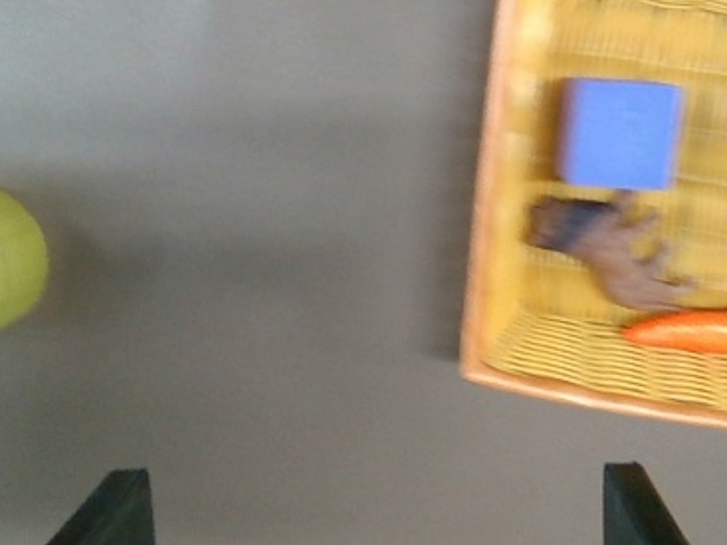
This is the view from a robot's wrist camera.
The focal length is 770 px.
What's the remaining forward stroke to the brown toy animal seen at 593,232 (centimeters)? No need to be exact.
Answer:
33
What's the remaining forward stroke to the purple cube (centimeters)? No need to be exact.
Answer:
29
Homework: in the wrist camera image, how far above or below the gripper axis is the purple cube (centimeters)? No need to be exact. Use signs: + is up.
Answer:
+7
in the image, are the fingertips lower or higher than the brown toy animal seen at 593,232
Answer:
lower
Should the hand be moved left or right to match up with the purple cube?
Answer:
right
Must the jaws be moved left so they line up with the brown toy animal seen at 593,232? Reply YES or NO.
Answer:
NO
